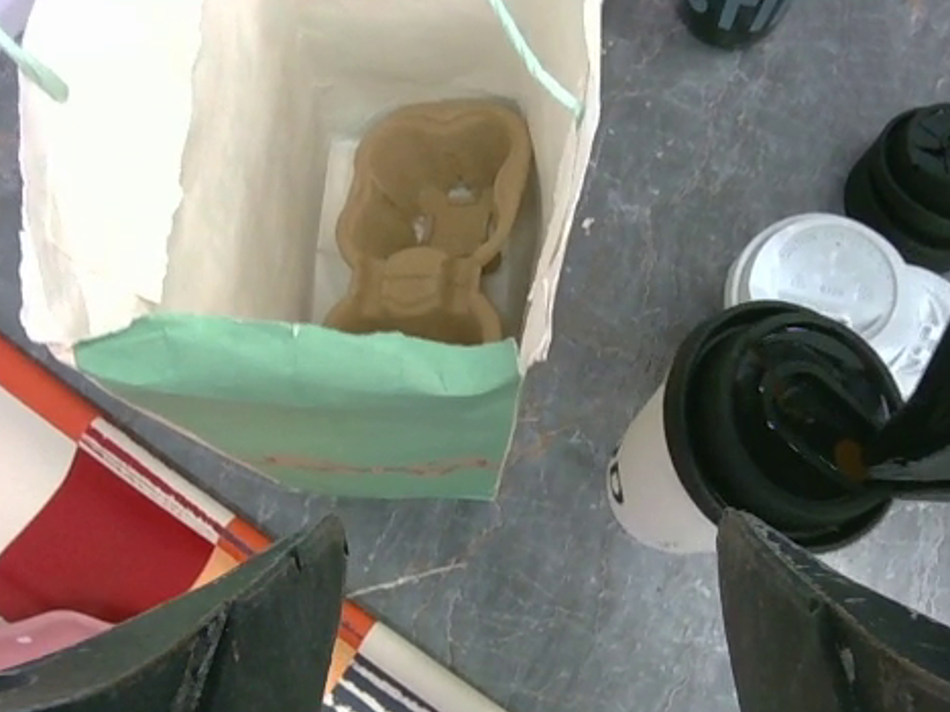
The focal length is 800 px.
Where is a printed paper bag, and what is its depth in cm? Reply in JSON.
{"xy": [230, 68], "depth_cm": 27.8}
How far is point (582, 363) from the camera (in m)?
0.456
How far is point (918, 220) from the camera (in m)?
0.436
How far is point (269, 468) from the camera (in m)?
0.339
